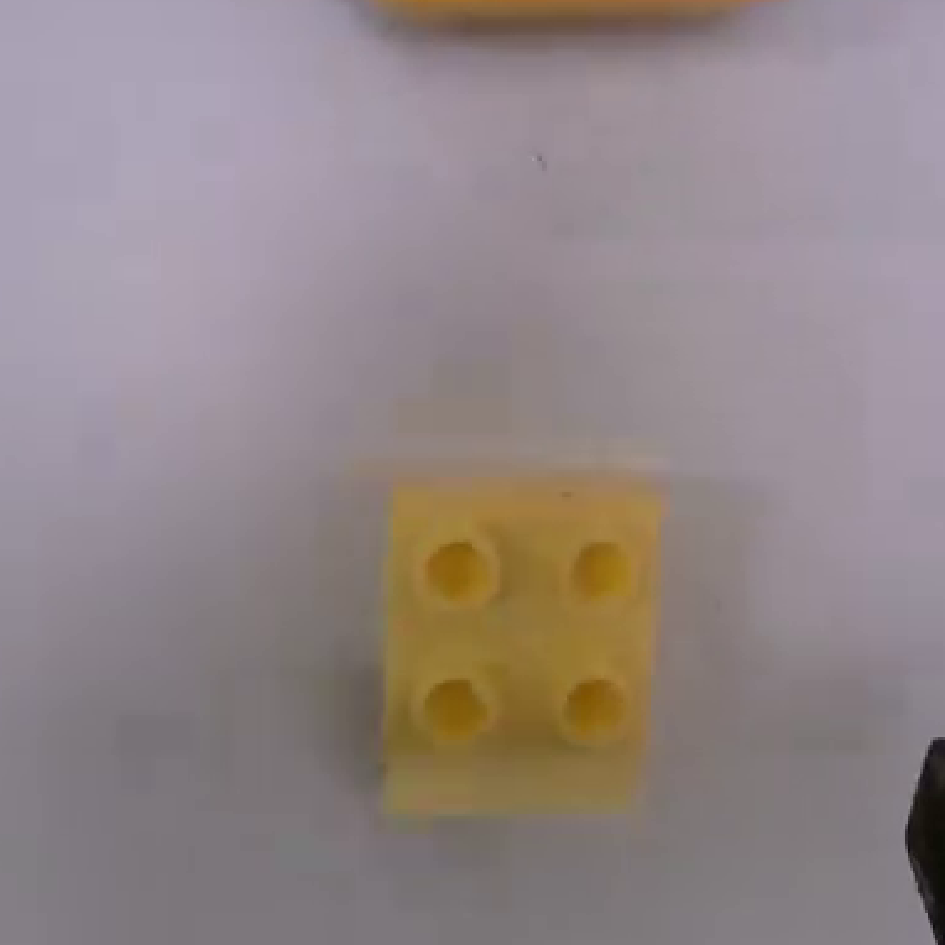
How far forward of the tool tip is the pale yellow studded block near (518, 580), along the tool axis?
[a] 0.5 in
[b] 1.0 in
[b] 1.0 in
